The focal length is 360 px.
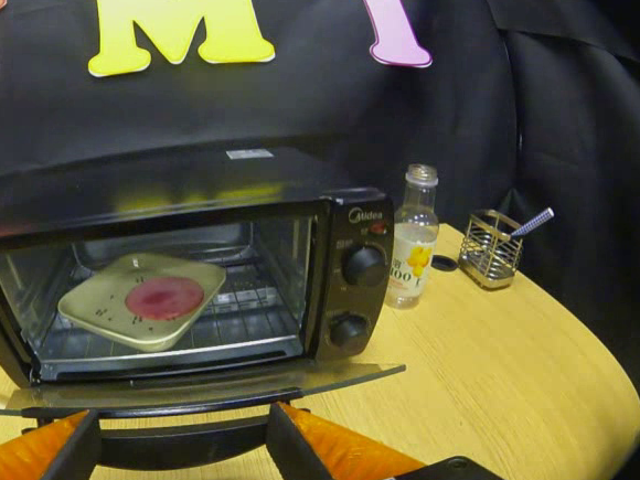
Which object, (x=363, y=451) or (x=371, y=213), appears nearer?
(x=363, y=451)

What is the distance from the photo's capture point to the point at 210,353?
0.915 feet

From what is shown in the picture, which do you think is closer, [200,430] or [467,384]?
[200,430]

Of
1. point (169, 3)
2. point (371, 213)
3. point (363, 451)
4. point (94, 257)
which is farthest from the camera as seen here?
point (169, 3)

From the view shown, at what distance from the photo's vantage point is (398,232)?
398mm

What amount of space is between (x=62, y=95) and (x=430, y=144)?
2.423ft

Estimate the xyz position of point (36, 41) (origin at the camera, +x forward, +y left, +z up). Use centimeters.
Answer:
(36.6, 42.2, 41.5)

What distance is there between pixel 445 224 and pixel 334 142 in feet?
0.981

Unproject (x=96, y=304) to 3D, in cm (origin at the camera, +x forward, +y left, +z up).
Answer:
(28.7, 21.4, -7.1)

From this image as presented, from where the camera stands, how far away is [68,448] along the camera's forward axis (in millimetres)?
75

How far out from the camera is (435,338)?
1.275 feet

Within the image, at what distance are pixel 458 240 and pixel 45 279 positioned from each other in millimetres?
670

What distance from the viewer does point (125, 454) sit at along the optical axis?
106mm

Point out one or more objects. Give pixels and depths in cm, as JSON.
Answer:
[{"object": "oven", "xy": [190, 287], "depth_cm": 33.4}]

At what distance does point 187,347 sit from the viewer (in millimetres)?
279

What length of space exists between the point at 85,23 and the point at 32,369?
61.3 centimetres

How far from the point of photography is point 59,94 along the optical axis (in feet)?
1.384

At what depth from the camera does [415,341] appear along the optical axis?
14.98 inches
